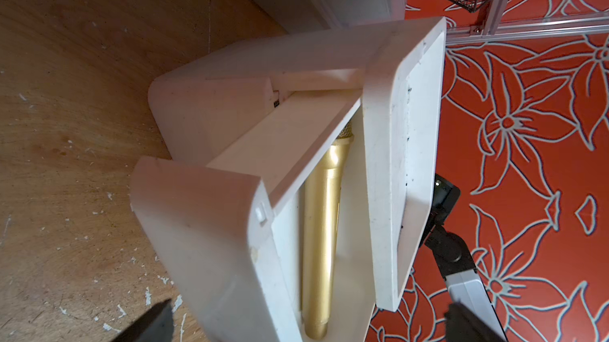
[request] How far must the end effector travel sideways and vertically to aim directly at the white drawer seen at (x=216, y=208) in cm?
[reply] 3.4 to the left, 2.6 up
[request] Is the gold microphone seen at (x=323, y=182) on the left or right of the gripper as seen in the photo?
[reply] right
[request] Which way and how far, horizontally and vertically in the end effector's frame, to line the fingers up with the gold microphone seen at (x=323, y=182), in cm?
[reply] 1.7 to the right, 3.8 down
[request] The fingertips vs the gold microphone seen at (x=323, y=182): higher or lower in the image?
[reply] lower
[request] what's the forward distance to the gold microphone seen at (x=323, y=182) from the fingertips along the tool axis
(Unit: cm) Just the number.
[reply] 14.9
